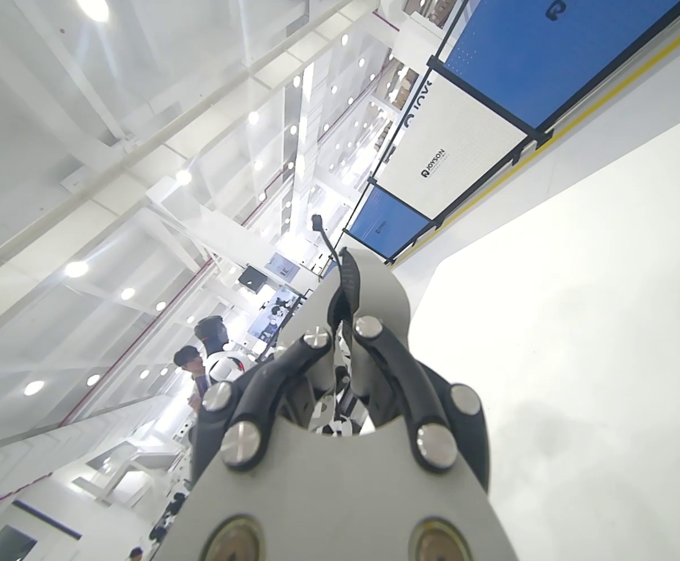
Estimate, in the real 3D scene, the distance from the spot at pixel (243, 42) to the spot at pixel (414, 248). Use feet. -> 20.8
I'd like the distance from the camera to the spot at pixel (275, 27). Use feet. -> 19.4
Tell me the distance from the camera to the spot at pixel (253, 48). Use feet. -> 19.2
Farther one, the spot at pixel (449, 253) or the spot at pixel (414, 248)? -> spot at pixel (414, 248)
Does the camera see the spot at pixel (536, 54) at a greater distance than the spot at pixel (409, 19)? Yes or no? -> no
